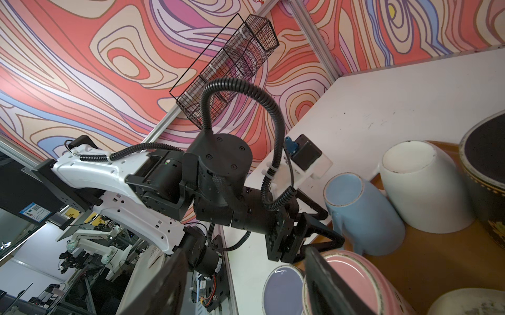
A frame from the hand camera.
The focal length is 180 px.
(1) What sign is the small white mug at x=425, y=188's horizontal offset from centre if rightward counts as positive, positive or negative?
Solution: positive
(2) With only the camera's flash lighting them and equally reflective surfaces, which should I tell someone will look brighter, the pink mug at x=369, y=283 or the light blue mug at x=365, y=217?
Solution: the pink mug
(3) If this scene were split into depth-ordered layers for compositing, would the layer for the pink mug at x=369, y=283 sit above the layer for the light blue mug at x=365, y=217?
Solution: yes
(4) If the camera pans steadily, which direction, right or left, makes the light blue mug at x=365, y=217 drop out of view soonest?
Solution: left
